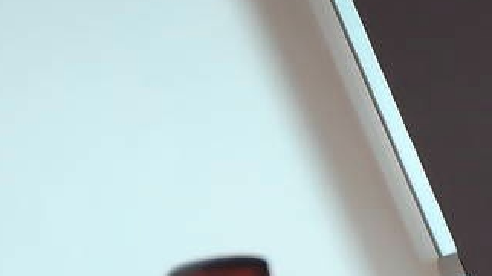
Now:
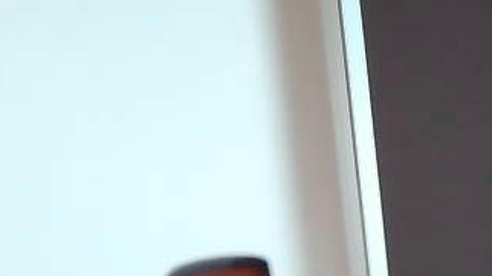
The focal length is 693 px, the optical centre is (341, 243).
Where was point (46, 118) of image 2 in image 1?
[64, 175]
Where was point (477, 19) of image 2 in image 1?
out of view
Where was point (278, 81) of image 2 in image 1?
[283, 80]
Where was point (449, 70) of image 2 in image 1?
[446, 16]
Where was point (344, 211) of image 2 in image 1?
[388, 184]
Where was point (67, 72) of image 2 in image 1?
[73, 129]
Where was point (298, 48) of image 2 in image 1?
[295, 43]
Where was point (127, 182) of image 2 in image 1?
[157, 212]
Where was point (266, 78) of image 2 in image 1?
[270, 81]
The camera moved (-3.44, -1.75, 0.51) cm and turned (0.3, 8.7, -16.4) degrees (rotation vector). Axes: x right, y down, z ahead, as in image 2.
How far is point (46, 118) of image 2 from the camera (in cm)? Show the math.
Match in image 1: (64, 175)
Lens distortion: small
Corrected for the turn = (64, 175) rotated by (-0.3, -8.7, 16.4) degrees = (-32, 77)
Disparity in x = -32 - 46 = -78 px
Pixels from centre = -32 - 341 = -373 px
Depth = (focal length · move right - pixels from centre · move ahead) / disparity = (693 · (-3.44) - (-373) · 0.51) / (-78) = (-2383.92 - (-190.23)) / (-78) = -2193.69 / (-78) = 28.1 cm
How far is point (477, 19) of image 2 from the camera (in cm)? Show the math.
Match in image 1: out of view, so can't triangulate
Estimated depth ≈ 46.8 cm
